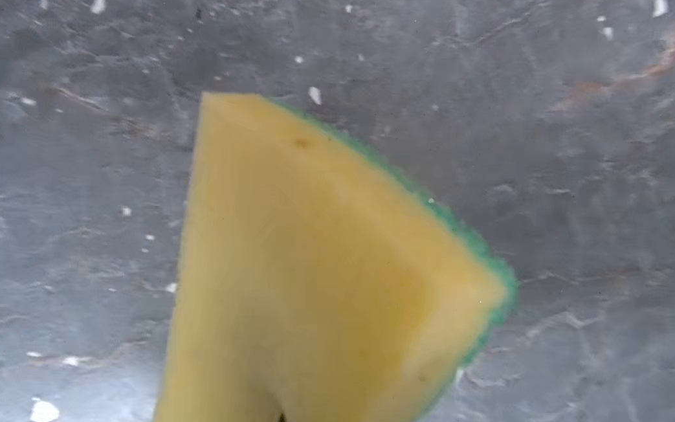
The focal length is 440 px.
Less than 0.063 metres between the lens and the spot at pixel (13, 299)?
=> No.
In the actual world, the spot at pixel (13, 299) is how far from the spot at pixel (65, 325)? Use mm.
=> Roughly 18 millimetres.
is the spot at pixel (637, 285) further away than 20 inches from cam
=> No.
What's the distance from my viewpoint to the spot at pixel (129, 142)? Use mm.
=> Roughly 157 millimetres.
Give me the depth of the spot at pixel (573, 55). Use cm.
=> Roughly 21.2 centimetres.
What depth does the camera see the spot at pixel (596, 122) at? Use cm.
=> Roughly 21.6 centimetres.
